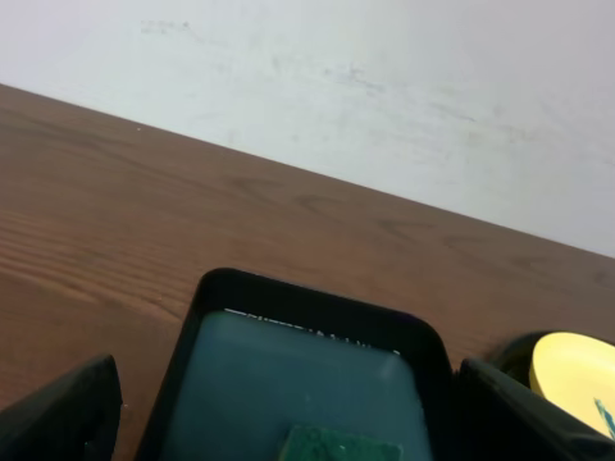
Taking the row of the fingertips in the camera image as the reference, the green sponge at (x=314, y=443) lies below it.
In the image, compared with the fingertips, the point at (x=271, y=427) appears lower.
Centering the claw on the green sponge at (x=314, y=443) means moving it 16 millimetres to the right and 130 millimetres down.
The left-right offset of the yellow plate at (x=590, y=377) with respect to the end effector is 278 millimetres to the right.
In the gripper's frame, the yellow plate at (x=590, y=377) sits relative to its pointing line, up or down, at 214 millimetres down.
